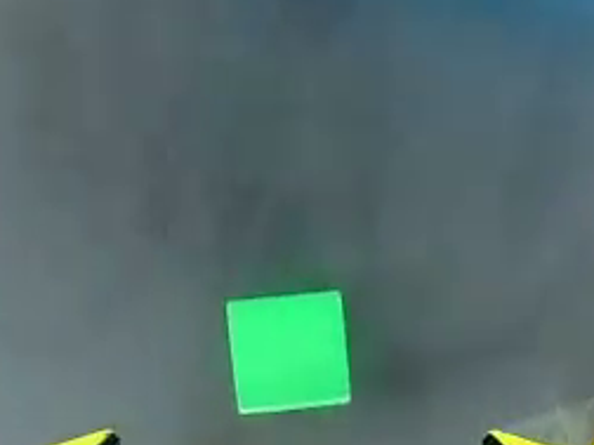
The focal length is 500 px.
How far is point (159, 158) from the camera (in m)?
0.157
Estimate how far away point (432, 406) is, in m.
0.153
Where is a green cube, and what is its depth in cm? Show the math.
Location: (291, 366)
Edges: (232, 357), (345, 348)
Size in pixels = sqrt((345 - 232)^2 + (357 - 348)^2) = 113 px
Physical size ≈ 2.9 cm
Depth = focal length * physical size / size in pixels = 500 * 2.9 / 113 = 12.8 cm
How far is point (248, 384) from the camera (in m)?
0.124
